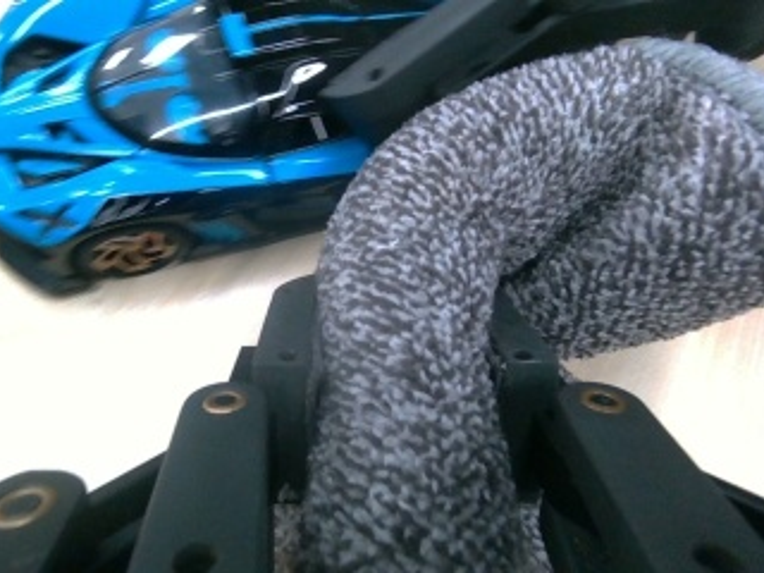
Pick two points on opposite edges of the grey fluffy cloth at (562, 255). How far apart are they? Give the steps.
Physical size ≈ 8.8 cm
Edge pixels: (304, 525), (744, 67)
Size in the image = √((744 − 304)² + (525 − 67)²) = 635 px
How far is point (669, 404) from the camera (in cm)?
13.4
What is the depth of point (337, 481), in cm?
6.3
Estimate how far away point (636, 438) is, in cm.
6.1
